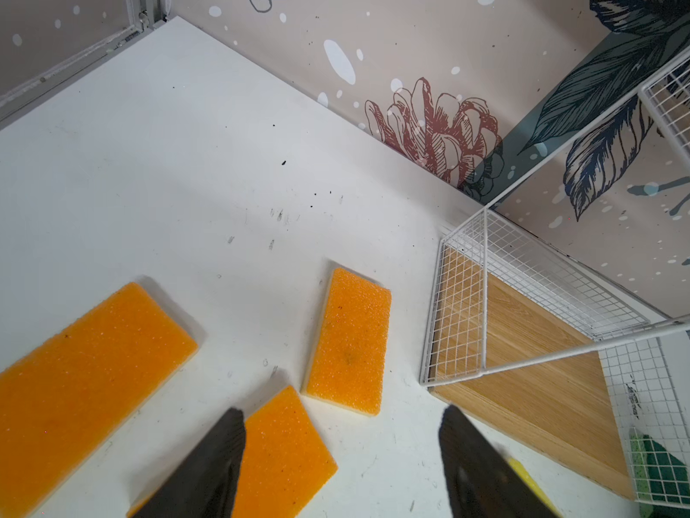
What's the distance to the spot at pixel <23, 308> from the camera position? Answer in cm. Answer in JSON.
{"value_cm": 19.9}

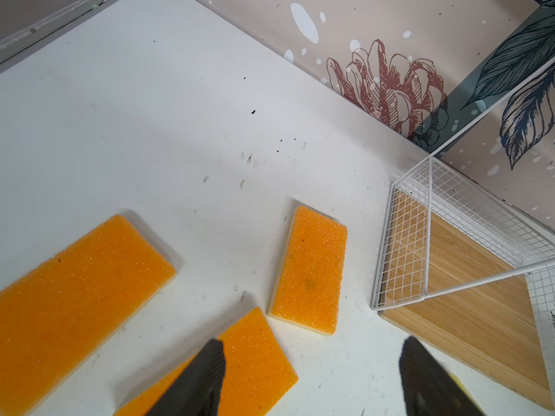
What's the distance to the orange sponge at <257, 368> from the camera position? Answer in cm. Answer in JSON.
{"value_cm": 23.6}

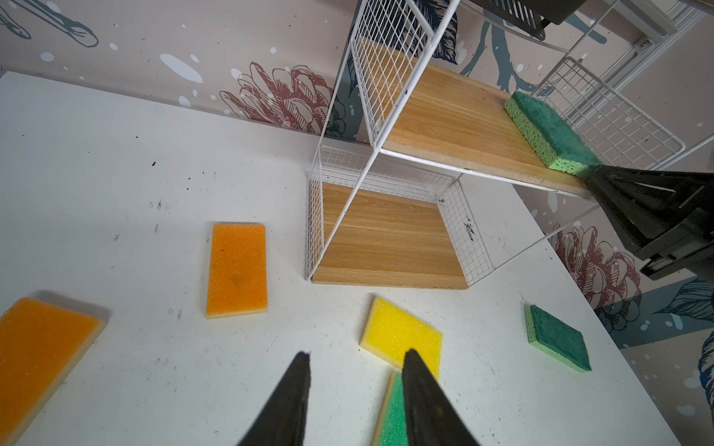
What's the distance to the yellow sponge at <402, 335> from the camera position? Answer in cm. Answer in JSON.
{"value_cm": 35.6}

